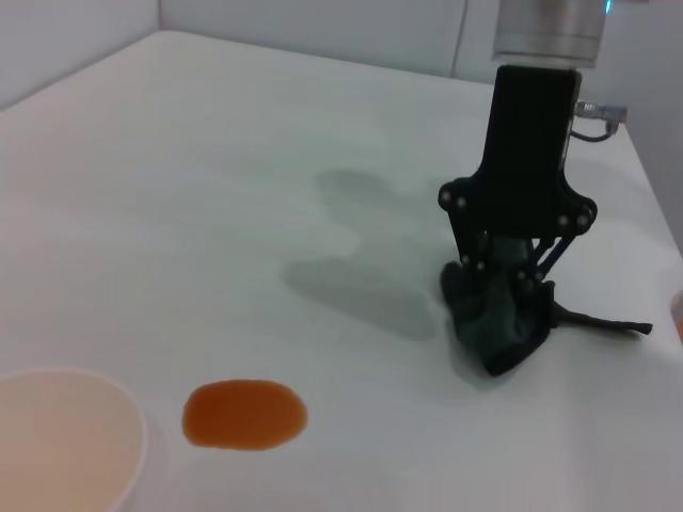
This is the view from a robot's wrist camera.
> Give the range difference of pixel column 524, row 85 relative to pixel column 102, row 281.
-70 mm
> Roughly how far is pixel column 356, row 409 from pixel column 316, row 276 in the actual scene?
121 mm
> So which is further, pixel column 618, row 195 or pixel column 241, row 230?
pixel column 618, row 195
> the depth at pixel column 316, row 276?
444 mm
